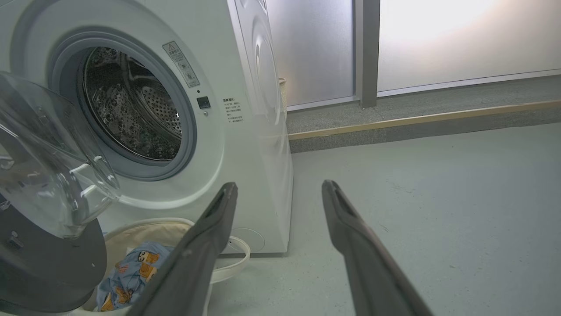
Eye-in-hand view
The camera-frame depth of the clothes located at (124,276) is 41.2 centimeters.
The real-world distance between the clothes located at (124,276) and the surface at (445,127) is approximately 134.5 centimeters.
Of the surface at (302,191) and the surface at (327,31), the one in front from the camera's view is the surface at (302,191).
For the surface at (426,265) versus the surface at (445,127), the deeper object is the surface at (445,127).
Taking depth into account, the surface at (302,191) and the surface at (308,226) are 18.7 centimeters apart.
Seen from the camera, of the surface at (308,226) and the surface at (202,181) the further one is the surface at (308,226).
